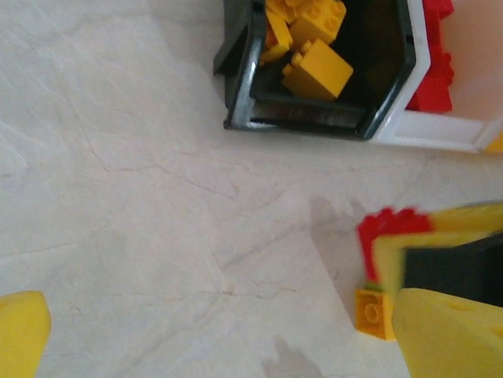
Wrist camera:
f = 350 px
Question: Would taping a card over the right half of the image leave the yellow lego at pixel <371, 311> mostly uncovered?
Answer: no

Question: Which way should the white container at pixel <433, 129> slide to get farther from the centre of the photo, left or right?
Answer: right

